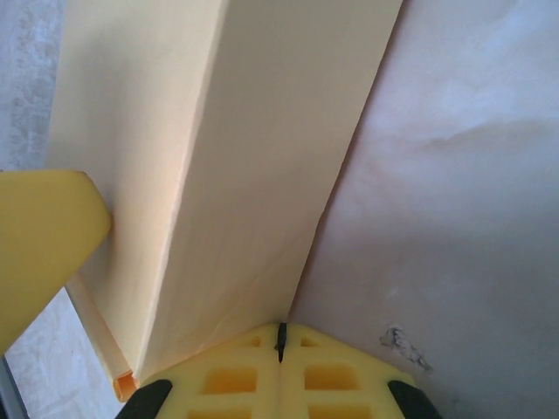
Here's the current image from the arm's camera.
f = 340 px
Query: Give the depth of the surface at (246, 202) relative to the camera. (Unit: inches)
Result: I'd estimate 2.6 inches.
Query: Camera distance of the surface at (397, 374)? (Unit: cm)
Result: About 6.4 centimetres from the camera.
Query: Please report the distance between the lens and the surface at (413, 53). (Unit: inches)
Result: Its depth is about 3.0 inches.
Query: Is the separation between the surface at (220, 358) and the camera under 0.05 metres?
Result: nope
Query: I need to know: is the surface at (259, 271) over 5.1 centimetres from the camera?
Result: yep
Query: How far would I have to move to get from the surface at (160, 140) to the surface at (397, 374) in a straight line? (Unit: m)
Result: About 0.062 metres, straight-line.
